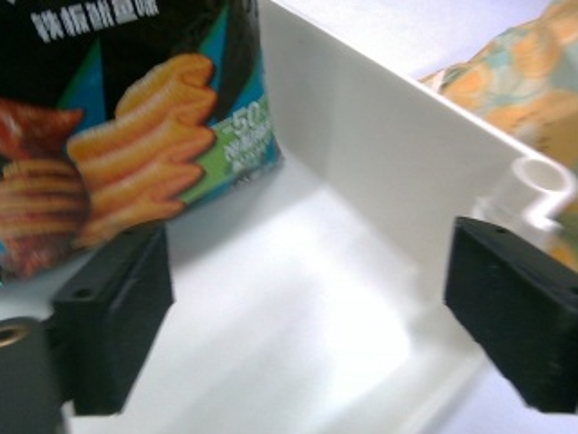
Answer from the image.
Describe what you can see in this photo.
A white tray or box fills much of the view, with a dark snack packet showing ridged chips standing in it at the upper left. Two black gripper fingers reach in from the left and right edges. Outside the tray at the upper right is a blurry item with an orange and pale green pattern on a whitish surface.
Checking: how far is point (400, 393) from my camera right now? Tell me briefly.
16.4 cm.
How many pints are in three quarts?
Six pints
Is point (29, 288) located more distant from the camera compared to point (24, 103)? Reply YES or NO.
YES
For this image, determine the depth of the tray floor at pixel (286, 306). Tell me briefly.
About 18.3 cm from the camera.
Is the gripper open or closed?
The gripper is open, with a wide gap between its two fingers.
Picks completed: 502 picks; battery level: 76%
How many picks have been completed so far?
502 picks
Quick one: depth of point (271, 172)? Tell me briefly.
Somewhere near 23.8 cm.
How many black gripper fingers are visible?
Two black gripper fingers are visible.
